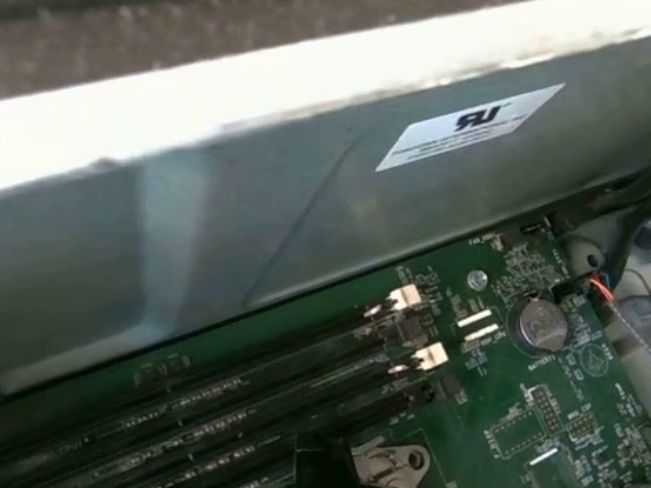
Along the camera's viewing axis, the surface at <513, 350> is 8.1 inches out.
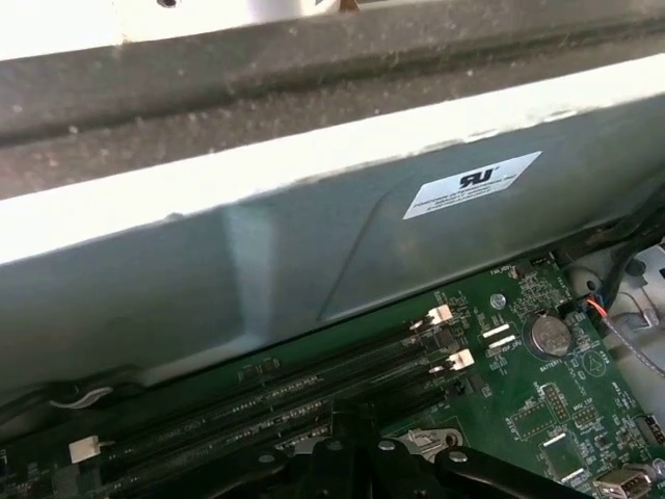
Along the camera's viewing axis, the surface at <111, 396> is 6.1 inches out.
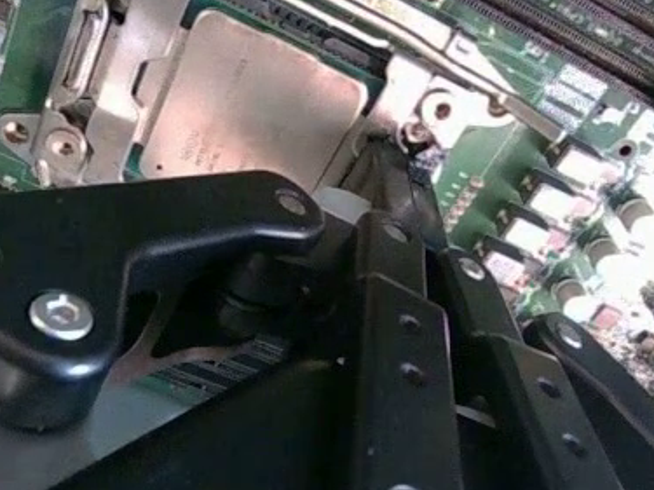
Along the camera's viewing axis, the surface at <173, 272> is 3.7 inches out.
